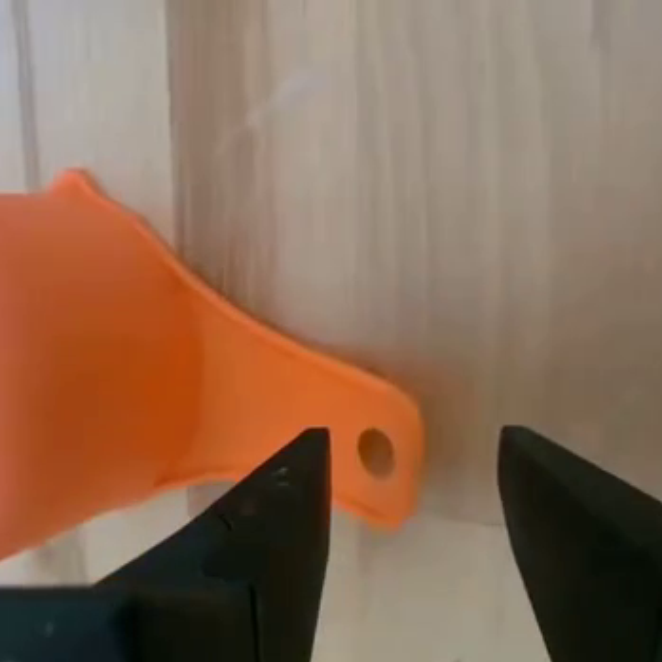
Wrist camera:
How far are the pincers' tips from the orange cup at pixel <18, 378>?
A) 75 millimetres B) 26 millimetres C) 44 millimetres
A
